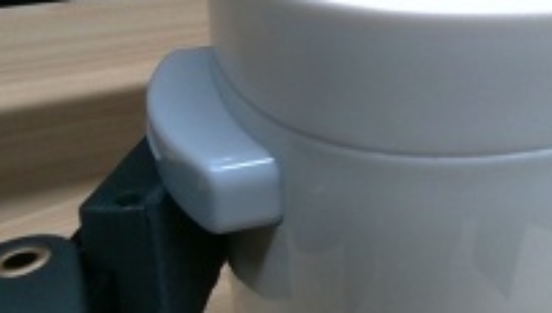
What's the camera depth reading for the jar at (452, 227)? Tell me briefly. I'd say 59 mm.
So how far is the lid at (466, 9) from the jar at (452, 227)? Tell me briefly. About 22 mm, straight-line.
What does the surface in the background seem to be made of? Wood, or a wood-look material
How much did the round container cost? Can't tell from the photo
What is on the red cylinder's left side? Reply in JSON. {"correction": "The cylinder is white or light grey, not red", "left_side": "a smooth, rounded grey piece"}
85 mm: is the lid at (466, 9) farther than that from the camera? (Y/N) N
